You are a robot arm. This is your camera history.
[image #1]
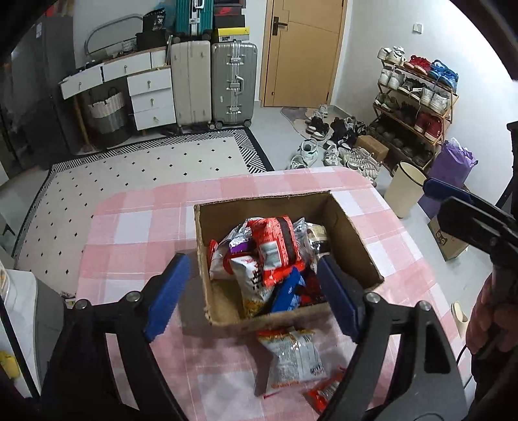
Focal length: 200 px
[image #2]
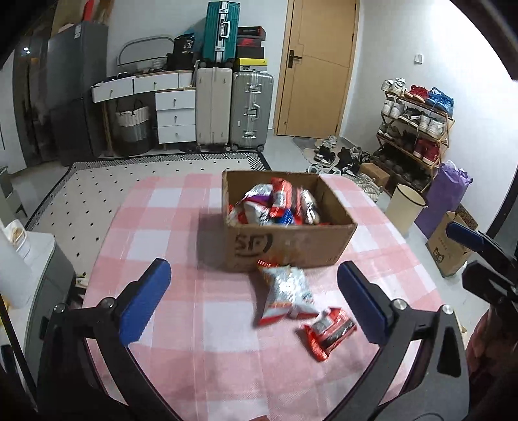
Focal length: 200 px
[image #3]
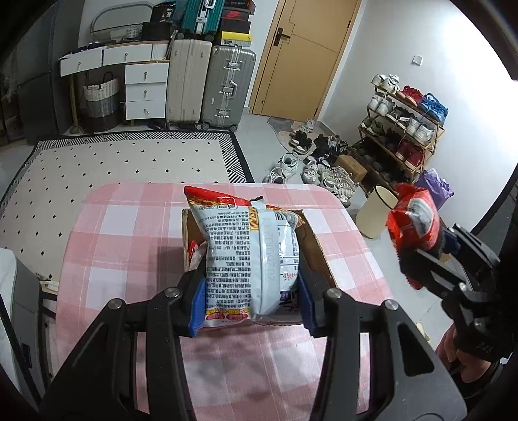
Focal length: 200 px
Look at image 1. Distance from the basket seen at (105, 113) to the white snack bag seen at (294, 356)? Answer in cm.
Best guess: 194.1 centimeters.
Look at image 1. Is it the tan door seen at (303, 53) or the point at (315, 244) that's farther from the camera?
My answer is the tan door seen at (303, 53).
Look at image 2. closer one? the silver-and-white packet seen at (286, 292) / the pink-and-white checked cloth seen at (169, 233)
The silver-and-white packet, I think.
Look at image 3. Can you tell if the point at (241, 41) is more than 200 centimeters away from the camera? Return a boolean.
false
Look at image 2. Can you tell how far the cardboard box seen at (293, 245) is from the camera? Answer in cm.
About 30.6 centimeters.
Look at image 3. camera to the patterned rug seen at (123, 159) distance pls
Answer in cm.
Approximately 122.4 centimeters.
